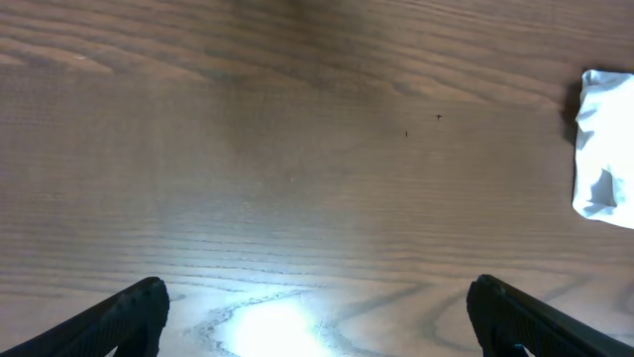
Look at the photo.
- the white cloth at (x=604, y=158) sideways distance from gripper (inches; count right as positive): 12.2
- forward distance from fingertips along the tool axis to the white cloth (inches): 9.9
